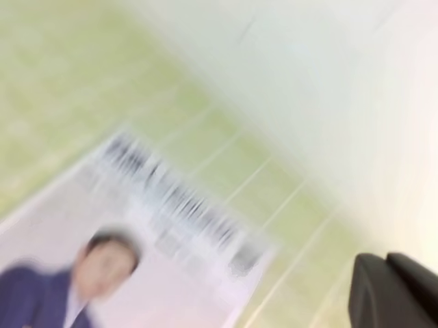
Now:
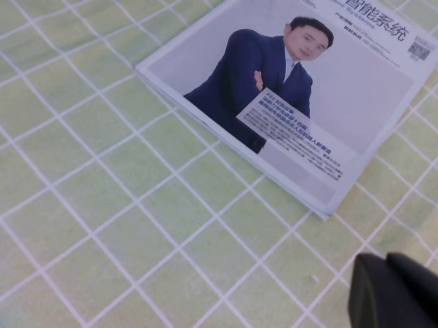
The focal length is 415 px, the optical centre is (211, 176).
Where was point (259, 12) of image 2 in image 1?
[46, 233]
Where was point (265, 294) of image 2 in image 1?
out of view
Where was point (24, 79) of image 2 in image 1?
out of view
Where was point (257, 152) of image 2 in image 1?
out of view
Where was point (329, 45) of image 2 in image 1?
[134, 268]
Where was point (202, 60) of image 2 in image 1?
out of view
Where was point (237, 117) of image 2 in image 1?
out of view
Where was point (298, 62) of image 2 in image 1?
[88, 303]
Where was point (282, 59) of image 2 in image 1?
[65, 302]
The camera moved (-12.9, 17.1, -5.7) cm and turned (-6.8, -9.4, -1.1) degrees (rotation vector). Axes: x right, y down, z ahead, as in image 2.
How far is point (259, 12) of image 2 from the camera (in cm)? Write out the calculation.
In image 1: (46, 233)
Lens distortion: small
Corrected for the turn = (46, 233) rotated by (6.8, 9.4, 1.1) degrees = (121, 179)
Disparity in y = 179 - 12 = 167 px
Pixels from centre = 179 - 176 = 3 px
Depth = (focal length * move down - pixels from centre * move ahead) / disparity = (415 * 17.1 - 3 * (-5.7)) / 167 = (7096.5 - (-17.1)) / 167 = 7113.6 / 167 = 42.6 cm
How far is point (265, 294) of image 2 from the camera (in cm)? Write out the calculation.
In image 1: out of view, so can't triangulate
Depth ~ 30.3 cm
